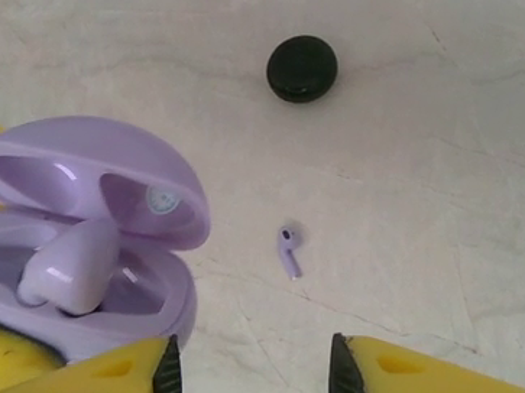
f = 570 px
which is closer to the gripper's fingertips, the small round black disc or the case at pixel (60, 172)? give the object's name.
the case
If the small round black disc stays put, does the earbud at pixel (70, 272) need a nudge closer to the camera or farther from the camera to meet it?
farther
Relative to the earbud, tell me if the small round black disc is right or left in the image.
right
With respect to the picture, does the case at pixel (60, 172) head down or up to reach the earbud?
down
